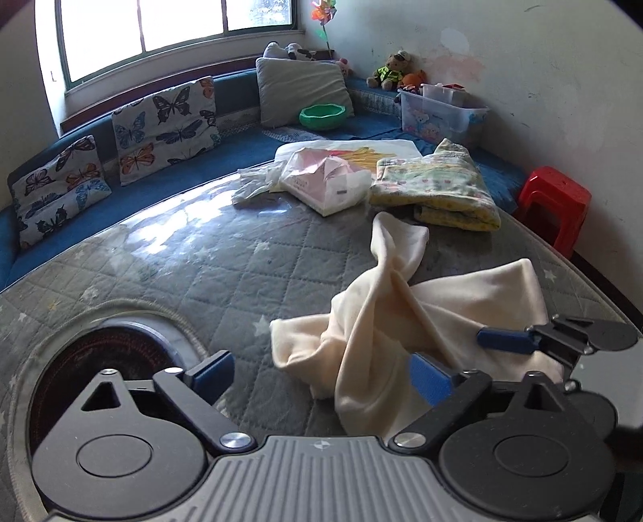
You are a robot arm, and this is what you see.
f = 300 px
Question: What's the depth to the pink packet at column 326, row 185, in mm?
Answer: It's about 366 millimetres away.

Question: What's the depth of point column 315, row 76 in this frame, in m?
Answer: It's roughly 1.568 metres from the lens.

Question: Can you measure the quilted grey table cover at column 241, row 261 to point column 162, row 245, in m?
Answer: Around 0.133 metres, point to point.

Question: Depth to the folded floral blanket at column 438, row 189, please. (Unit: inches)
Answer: Depth: 15.7 inches.

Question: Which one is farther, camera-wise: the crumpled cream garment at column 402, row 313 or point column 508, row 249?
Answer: Point column 508, row 249 is farther.

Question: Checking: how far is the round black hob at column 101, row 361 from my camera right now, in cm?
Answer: Its depth is about 24.9 centimetres.

